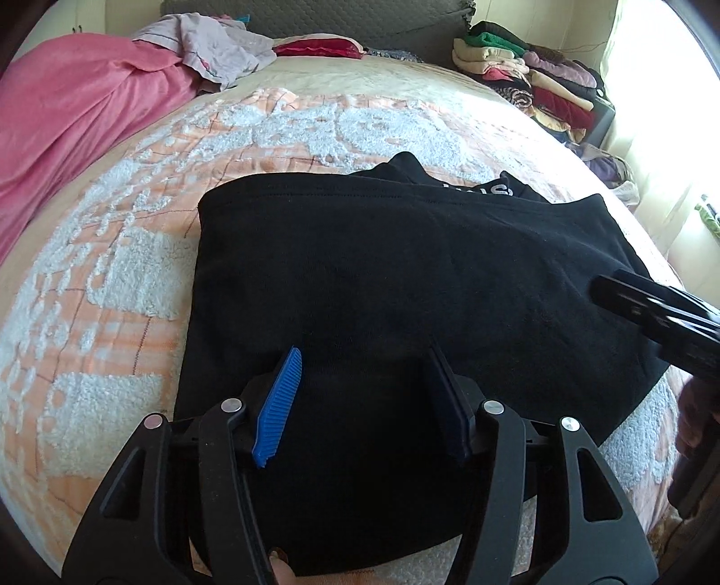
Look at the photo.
Between the point at <369, 99> and the point at <362, 518>, the one that comes first in depth is the point at <362, 518>.
Measured from the camera, the closer of the point at <449, 298> and the point at <348, 406> is the point at <348, 406>.
From where the picture was taken, the point at <312, 408> is about 9.9 centimetres away.
Seen from the camera, the point at <373, 403> lies at a depth of 10.3 centimetres.
From the viewpoint of this photo, the point at <575, 412> is 9.7 centimetres away.
